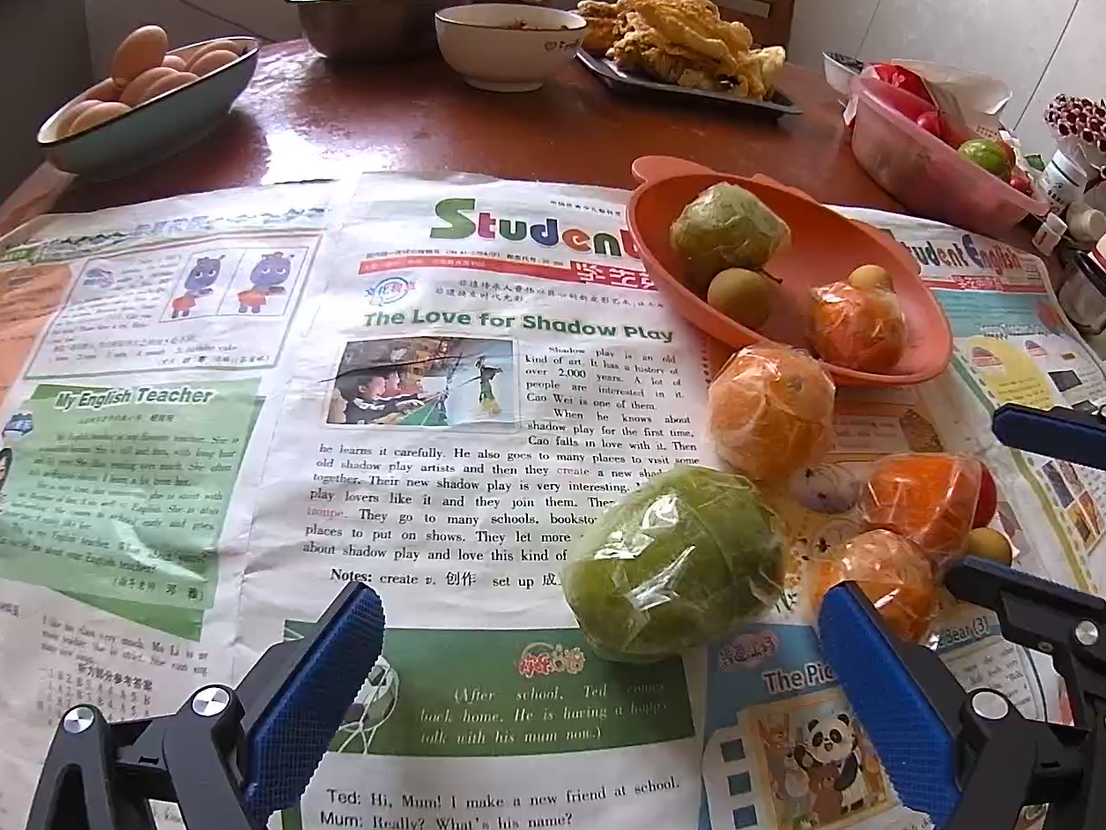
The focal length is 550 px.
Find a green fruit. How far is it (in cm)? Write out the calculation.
Pixel: (742, 295)
Endpoints: (714, 277), (770, 310)
Size in pixels = √((770 - 714)² + (310 - 277)²) = 65 px
Real size ≈ 2.5 cm
Distance from the camera = focal length · real size / size in pixels = 550 · 2.5 / 65 = 21.2 cm
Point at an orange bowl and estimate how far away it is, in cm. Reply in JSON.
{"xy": [826, 247], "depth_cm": 25.5}
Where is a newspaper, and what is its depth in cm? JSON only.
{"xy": [184, 418], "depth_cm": 14.3}
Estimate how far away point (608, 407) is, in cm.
17.8
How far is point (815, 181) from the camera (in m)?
0.34
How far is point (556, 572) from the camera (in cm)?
14.2
